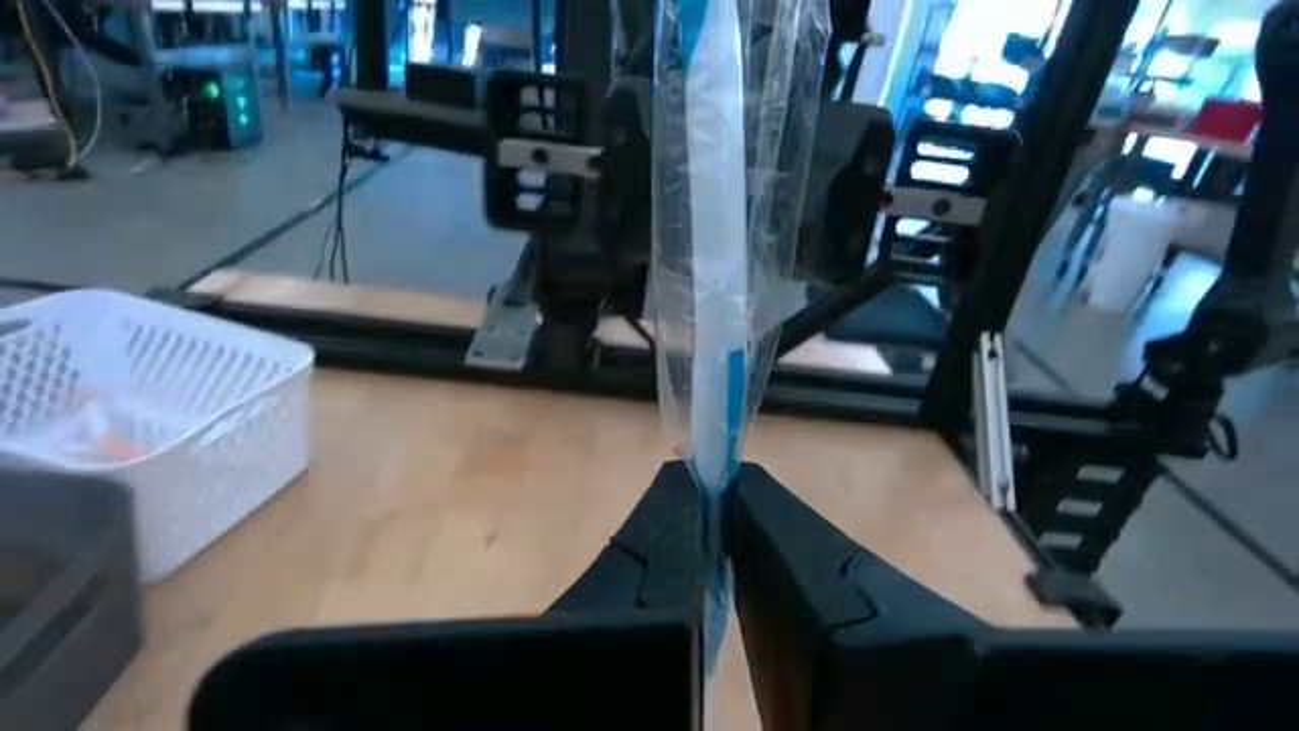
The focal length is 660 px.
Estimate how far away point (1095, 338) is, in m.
3.360
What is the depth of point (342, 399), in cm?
52.5
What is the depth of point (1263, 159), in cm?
54.3
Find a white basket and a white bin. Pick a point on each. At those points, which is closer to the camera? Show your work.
White basket: pixel (155, 396), depth: about 46.4 cm
White bin: pixel (1143, 222), depth: about 347.2 cm
Comparison: 46.4 < 347.2
Closer: white basket
